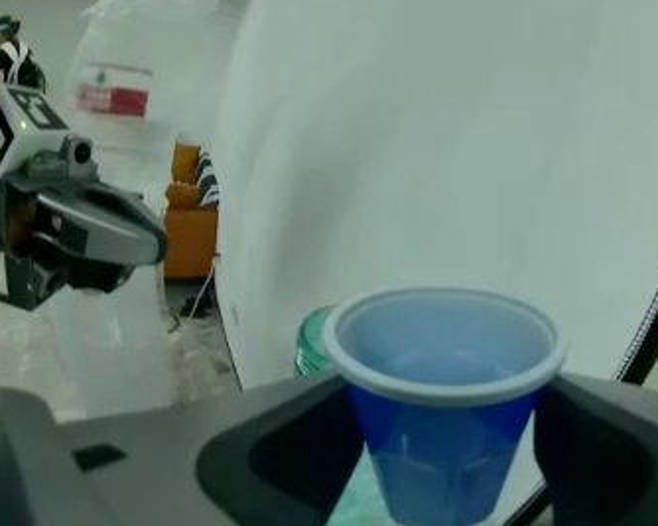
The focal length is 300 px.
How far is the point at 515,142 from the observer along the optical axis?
0.182 metres

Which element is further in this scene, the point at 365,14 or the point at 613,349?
the point at 365,14

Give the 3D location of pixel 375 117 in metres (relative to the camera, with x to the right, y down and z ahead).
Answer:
(0.051, -0.187, 0.354)

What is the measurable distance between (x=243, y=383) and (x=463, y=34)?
1296mm

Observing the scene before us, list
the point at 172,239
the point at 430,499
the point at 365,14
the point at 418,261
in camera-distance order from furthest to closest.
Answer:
1. the point at 172,239
2. the point at 365,14
3. the point at 418,261
4. the point at 430,499

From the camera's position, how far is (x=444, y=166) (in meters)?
0.251

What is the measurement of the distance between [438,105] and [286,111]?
1.737 feet

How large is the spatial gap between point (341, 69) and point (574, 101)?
405 mm

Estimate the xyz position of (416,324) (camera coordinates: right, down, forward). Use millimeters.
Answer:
(37, 27, 125)

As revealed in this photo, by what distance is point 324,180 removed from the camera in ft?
1.586

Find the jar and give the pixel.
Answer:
(324,339)

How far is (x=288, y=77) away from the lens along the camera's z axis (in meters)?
0.709

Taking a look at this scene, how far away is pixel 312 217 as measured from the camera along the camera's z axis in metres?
0.523

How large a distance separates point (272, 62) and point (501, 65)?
927 mm

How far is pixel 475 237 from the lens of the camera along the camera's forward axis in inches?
8.72

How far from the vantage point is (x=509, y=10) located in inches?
6.67

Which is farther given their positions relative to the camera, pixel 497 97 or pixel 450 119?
pixel 450 119

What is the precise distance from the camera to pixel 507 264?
0.196 meters

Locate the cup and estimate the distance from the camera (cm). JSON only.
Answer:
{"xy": [446, 406], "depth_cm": 6.9}
